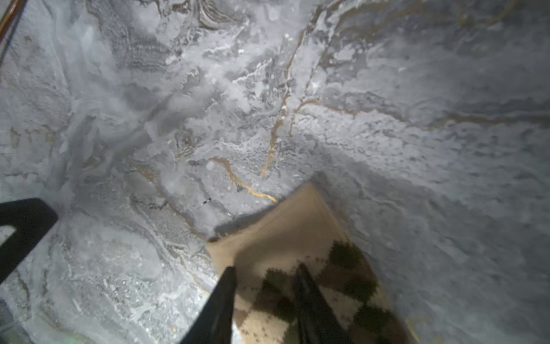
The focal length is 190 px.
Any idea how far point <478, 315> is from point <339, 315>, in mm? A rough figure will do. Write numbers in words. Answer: Fifty-four millimetres.
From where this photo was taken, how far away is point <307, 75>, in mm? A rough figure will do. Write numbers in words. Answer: Ninety-three millimetres.
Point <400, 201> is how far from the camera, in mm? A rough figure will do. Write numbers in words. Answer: Eighty-four millimetres.
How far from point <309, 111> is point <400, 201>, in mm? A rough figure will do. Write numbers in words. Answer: Fifty-five millimetres.
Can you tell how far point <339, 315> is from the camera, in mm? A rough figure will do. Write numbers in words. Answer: Ninety millimetres.
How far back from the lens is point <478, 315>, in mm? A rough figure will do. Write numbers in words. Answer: Seventy-eight millimetres.
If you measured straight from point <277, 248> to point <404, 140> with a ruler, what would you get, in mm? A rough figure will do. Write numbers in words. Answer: Seventy-five millimetres.
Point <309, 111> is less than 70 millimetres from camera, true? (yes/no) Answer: No.
